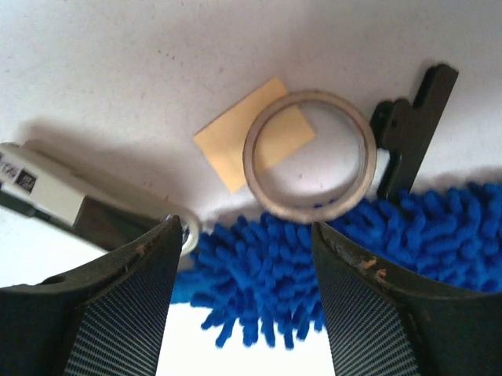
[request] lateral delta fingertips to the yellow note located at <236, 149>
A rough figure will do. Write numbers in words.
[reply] Left one centimetre
